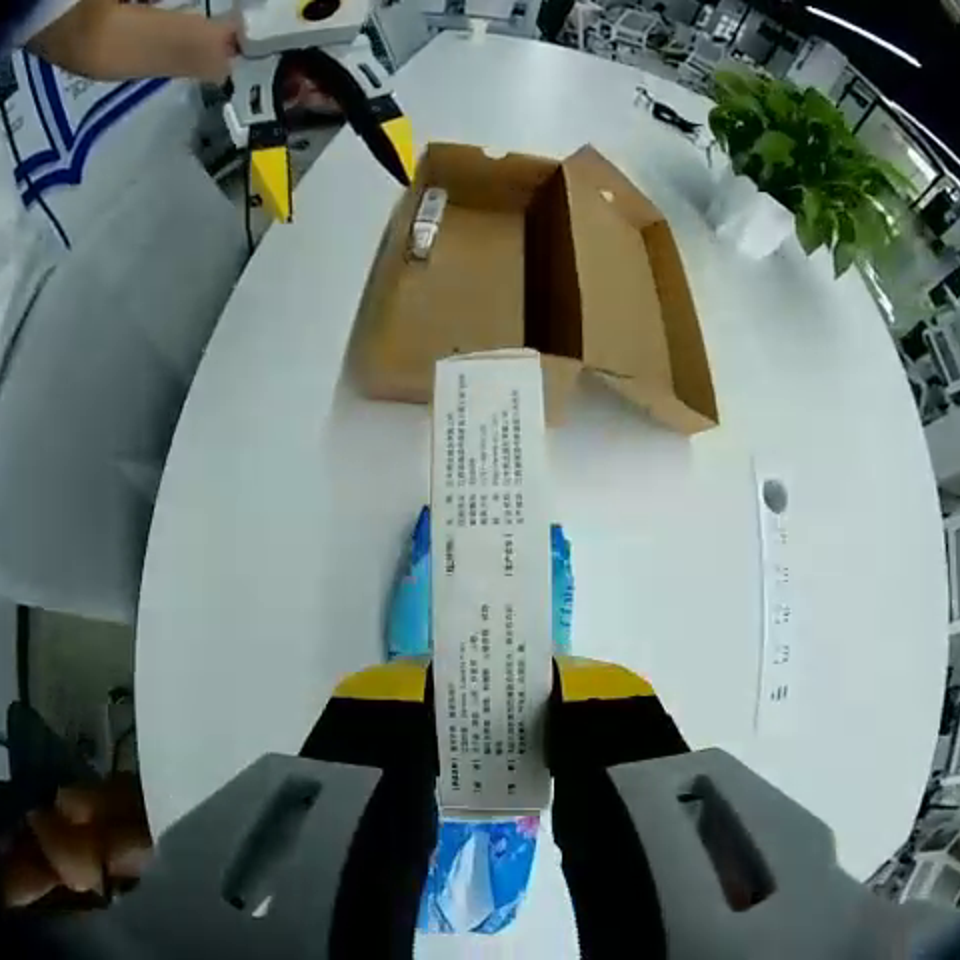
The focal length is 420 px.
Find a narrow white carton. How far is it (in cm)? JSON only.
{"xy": [489, 509], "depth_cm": 9.7}
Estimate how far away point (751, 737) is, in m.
0.298
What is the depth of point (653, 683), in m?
0.306
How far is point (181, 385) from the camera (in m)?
0.322
